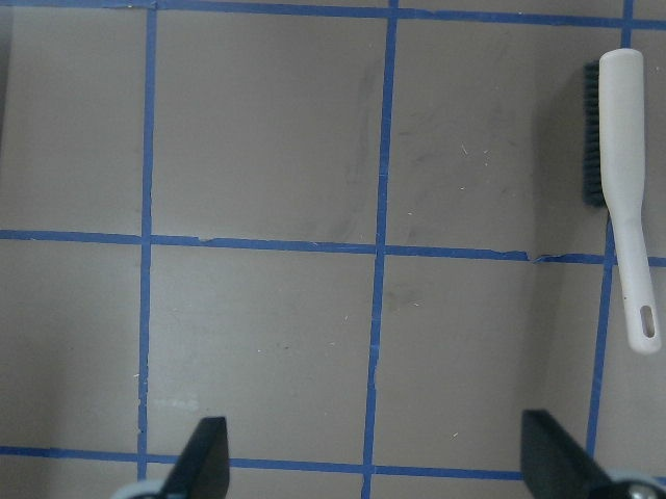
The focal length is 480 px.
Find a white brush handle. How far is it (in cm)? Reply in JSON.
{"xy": [620, 67], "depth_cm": 43.8}
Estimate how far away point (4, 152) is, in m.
0.498
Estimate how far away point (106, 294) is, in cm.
50.9
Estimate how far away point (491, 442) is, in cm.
51.6
